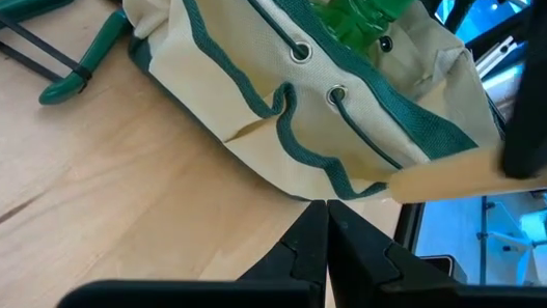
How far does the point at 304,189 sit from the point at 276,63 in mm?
82

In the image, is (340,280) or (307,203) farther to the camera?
(307,203)

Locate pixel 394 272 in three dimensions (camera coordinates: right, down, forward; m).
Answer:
(0.022, 0.022, 0.060)

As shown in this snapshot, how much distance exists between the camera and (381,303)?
0.056m

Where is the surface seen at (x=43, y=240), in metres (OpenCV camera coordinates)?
(-0.106, 0.040, 0.160)

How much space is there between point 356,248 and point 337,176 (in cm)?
11.6

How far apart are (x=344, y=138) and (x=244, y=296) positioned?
0.137 metres

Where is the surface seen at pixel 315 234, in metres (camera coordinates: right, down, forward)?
(0.010, 0.019, 0.078)

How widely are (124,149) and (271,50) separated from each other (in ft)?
0.349

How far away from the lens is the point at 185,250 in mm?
197

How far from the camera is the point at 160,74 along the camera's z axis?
189 millimetres

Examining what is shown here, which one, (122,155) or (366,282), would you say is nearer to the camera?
(366,282)

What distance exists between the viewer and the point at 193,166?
0.722ft

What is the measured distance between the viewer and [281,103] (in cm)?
16.6

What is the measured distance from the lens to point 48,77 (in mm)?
186

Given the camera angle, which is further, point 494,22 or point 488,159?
point 494,22

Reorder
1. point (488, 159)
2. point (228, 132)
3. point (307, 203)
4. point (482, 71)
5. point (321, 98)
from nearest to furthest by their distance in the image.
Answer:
1. point (488, 159)
2. point (321, 98)
3. point (228, 132)
4. point (307, 203)
5. point (482, 71)

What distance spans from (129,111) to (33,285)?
0.334ft

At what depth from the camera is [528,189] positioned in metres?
0.092

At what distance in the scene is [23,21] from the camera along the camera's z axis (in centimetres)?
18.9

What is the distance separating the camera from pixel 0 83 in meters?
0.173

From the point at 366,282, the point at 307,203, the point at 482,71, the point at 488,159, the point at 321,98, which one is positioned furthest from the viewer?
the point at 482,71

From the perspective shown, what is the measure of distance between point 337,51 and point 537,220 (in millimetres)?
3054
